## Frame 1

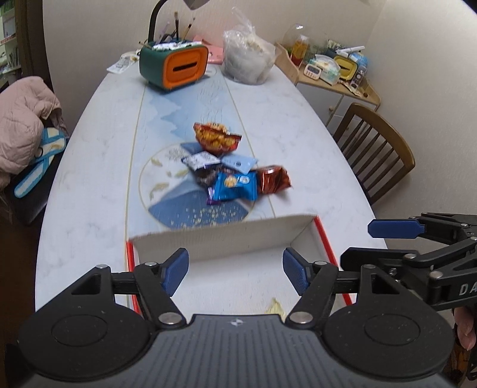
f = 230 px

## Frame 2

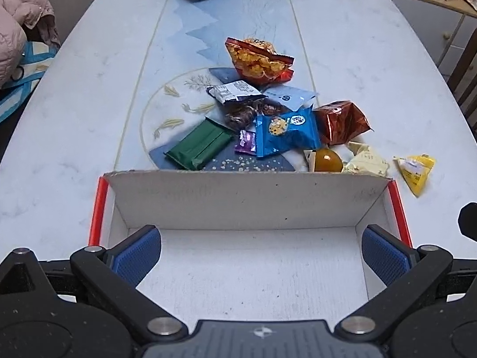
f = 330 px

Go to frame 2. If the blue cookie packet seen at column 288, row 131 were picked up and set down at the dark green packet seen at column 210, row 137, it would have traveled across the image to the left.
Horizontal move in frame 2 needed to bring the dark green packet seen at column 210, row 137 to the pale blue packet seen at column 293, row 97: right.
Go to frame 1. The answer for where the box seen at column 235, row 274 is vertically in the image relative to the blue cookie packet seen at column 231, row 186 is down.
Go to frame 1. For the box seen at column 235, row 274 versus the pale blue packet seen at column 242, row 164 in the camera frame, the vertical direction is down.
